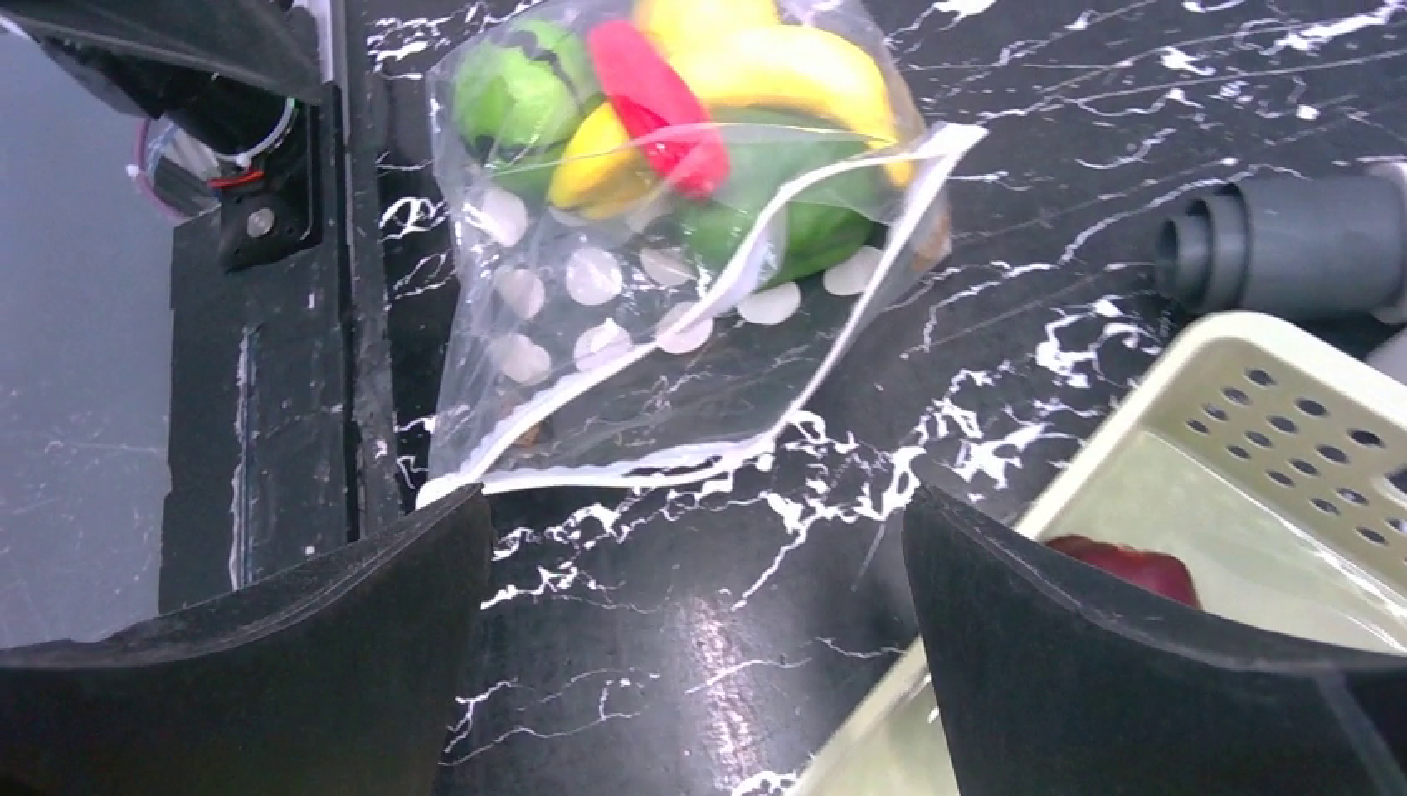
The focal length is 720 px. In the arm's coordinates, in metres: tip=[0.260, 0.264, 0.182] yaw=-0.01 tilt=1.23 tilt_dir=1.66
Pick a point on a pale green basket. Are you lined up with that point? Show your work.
Pale green basket: at (1243, 460)
Where the gripper would land, going straight down: (786, 574)
Offset right in the picture ≈ 0.167 m
Offset up in the picture ≈ 0.030 m
Picture right, in the arm's axes = (cos(yaw), sin(yaw)) = (cos(-0.01), sin(-0.01)) = (1.000, -0.010)
Picture up, in the arm's axes = (-sin(yaw), cos(yaw)) = (0.010, 1.000)
Move = offset right × picture right + offset up × picture up = 0.167 × (1.000, -0.010) + 0.030 × (0.010, 1.000) = (0.167, 0.028) m
Target = tip + move = (0.260, 0.264) + (0.167, 0.028) = (0.427, 0.292) m
Length of the move = √(0.167² + 0.028²) = 0.169 m
Lined up (within 0.02 m)? 0.169 ≥ 0.02, so no
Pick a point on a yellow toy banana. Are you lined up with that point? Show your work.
Yellow toy banana: at (788, 67)
Where the gripper would land, going straight down: (786, 574)
Offset right in the picture ≈ 0.021 m
Offset up in the picture ≈ 0.198 m
Picture right, in the arm's axes = (cos(yaw), sin(yaw)) = (cos(-0.01), sin(-0.01)) = (1.000, -0.010)
Picture up, in the arm's axes = (-sin(yaw), cos(yaw)) = (0.010, 1.000)
Move = offset right × picture right + offset up × picture up = 0.021 × (1.000, -0.010) + 0.198 × (0.010, 1.000) = (0.023, 0.198) m
Target = tip + move = (0.260, 0.264) + (0.023, 0.198) = (0.283, 0.462) m
Length of the move = √(0.023² + 0.198²) = 0.199 m
Lined up (within 0.02 m)? 0.199 ≥ 0.02, so no
